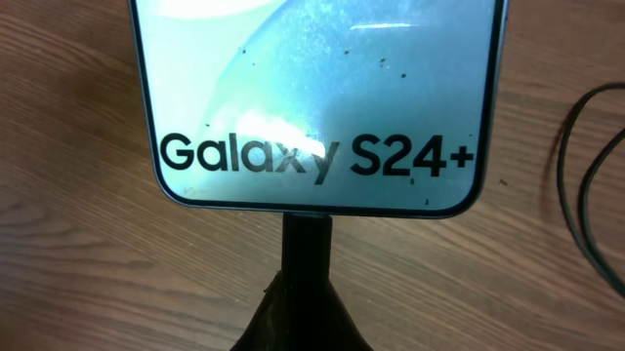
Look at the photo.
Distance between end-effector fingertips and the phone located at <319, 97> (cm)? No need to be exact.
6cm
